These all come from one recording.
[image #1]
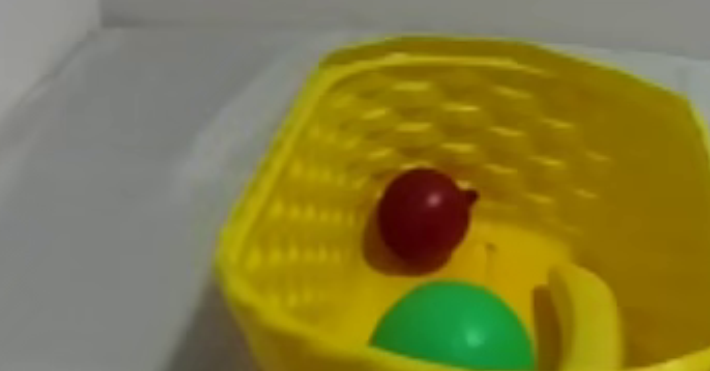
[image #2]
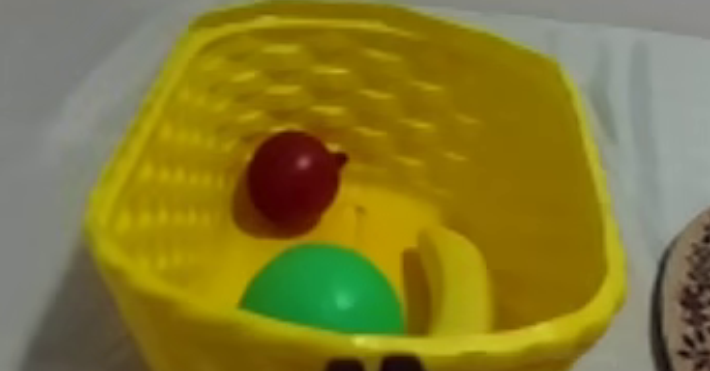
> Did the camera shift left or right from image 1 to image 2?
right
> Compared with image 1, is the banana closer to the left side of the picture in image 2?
yes
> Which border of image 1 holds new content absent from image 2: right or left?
left
